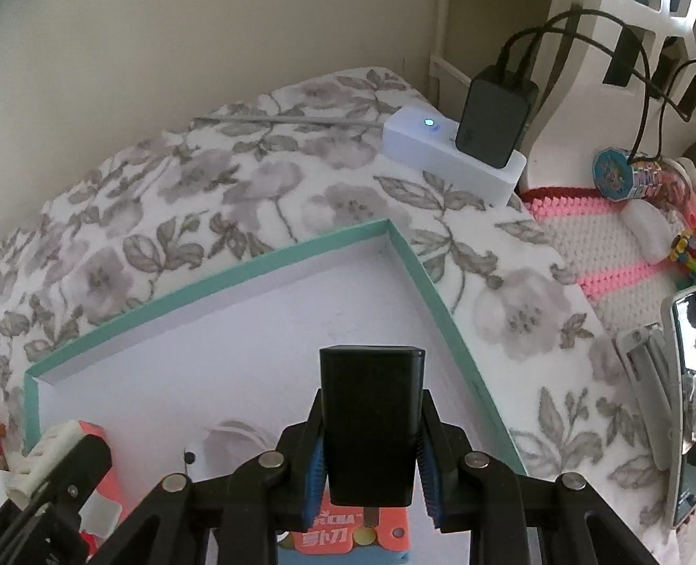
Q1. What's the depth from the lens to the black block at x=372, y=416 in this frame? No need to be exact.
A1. around 3 inches

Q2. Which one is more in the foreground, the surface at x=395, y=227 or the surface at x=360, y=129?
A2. the surface at x=395, y=227

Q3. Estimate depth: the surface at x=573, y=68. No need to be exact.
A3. around 6 inches

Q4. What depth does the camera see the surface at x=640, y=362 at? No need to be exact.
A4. around 6 inches

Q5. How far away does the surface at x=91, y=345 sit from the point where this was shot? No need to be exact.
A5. around 7 inches

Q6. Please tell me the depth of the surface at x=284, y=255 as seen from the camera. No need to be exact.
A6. around 7 inches

